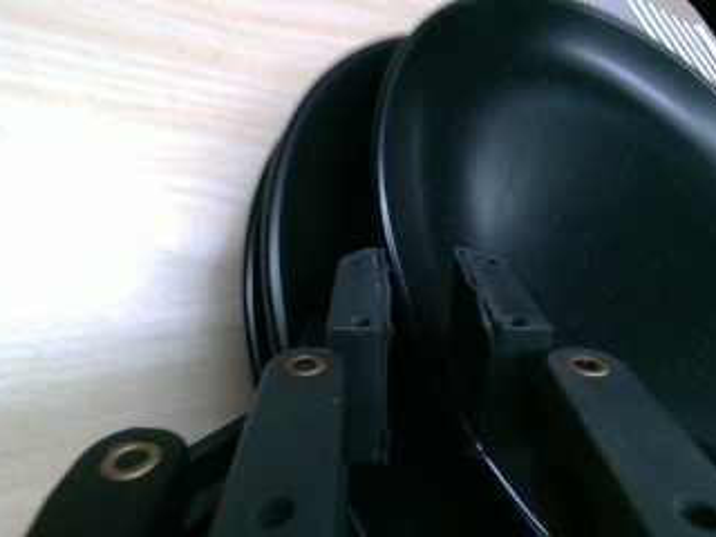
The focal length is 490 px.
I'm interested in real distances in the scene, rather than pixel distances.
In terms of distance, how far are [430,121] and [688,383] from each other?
13.0 cm

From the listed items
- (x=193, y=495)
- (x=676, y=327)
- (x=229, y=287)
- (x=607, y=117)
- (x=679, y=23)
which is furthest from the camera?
(x=679, y=23)

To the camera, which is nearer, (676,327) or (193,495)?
(193,495)

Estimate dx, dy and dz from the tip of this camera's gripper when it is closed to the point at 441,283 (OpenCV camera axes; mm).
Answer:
(7, -4, 12)

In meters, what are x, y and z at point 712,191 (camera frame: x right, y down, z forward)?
(0.153, -0.033, 0.201)

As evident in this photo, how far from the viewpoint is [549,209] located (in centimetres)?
18.0

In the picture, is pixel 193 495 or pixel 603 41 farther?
pixel 603 41

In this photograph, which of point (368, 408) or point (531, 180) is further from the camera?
point (531, 180)

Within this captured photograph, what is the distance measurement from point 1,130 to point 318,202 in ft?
0.274

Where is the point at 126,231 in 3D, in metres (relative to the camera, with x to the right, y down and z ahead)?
(-0.061, -0.010, 0.130)

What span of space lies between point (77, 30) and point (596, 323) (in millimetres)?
194

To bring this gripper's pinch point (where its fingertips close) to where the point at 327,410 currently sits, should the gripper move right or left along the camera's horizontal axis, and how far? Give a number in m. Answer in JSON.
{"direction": "left", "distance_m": 0.018}

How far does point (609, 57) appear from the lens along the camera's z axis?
199mm

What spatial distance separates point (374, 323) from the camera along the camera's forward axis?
78mm

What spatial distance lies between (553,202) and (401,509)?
13.3cm

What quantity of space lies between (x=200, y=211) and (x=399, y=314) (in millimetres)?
73

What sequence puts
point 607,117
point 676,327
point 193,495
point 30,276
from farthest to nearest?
point 607,117 → point 676,327 → point 30,276 → point 193,495

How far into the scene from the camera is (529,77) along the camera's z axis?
191mm

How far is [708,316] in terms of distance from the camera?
18.1cm

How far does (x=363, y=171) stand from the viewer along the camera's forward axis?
0.142 m

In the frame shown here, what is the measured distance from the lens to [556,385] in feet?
0.213

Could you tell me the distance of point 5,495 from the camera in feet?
0.313

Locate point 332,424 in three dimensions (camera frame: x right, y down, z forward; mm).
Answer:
(-3, 19, 60)

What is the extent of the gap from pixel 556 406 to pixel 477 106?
0.139 metres

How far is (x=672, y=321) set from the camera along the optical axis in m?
0.177

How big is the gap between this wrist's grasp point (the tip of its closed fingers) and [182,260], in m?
0.065

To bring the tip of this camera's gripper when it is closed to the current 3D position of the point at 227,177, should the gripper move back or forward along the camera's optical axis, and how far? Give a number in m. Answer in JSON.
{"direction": "forward", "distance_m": 0.038}
